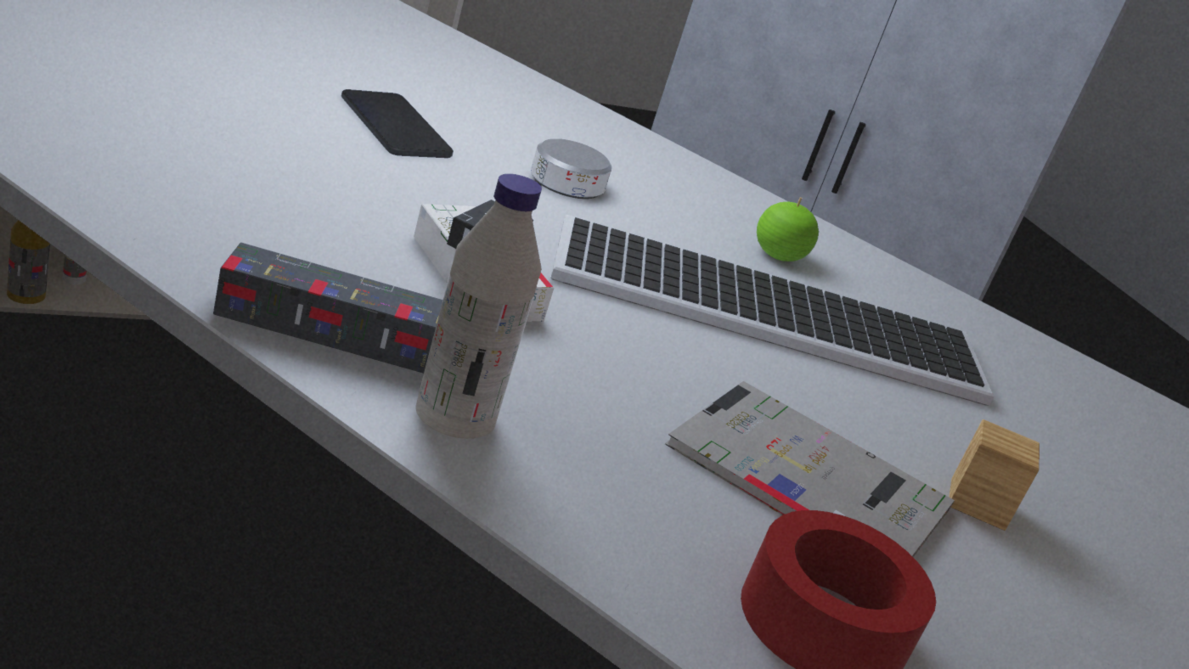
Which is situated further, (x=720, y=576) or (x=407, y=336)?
(x=407, y=336)

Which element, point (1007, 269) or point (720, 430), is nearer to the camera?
point (720, 430)

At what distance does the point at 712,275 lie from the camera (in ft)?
3.993

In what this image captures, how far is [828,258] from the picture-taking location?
1.391m

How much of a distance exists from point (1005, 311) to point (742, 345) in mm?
2791

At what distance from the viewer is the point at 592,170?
4.334 ft

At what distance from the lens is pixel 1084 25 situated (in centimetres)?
205.2

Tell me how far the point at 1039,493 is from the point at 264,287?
2.178 ft

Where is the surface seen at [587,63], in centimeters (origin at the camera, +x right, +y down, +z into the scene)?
(-2.5, -92.5, 422.4)

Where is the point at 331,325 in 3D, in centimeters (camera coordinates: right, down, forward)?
(-19.8, -0.7, 93.1)

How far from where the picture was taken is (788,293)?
4.042 feet

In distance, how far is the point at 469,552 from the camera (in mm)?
822

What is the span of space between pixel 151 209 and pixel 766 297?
0.570 meters

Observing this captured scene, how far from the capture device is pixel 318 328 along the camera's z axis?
933 millimetres

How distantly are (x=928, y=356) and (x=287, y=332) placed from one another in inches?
24.17

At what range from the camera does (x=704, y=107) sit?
235.8 centimetres

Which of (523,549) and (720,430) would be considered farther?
(720,430)
